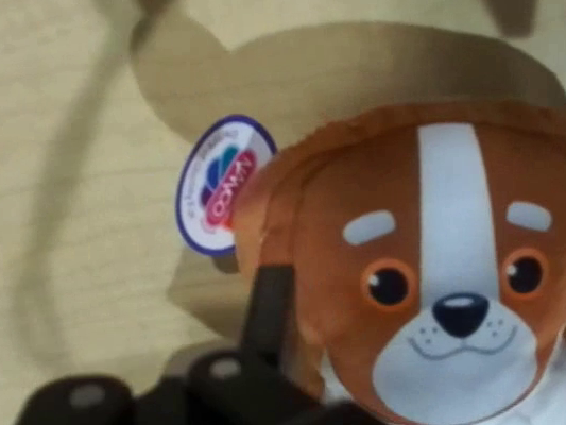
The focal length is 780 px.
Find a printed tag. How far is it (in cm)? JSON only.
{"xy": [235, 149], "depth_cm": 20.3}
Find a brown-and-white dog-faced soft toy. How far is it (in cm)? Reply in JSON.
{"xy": [438, 209], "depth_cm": 19.0}
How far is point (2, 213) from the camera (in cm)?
24.5
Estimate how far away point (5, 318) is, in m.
0.260
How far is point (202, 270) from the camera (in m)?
0.252
